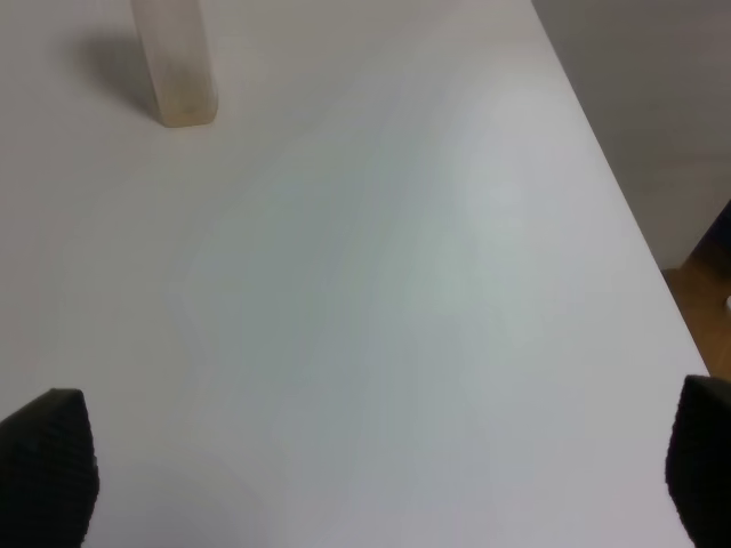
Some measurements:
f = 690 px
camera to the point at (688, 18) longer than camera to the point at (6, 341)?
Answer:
Yes
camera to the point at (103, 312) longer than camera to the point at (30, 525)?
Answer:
Yes
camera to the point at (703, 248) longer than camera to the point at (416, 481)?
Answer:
Yes
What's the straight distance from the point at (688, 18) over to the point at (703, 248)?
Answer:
29.1 inches
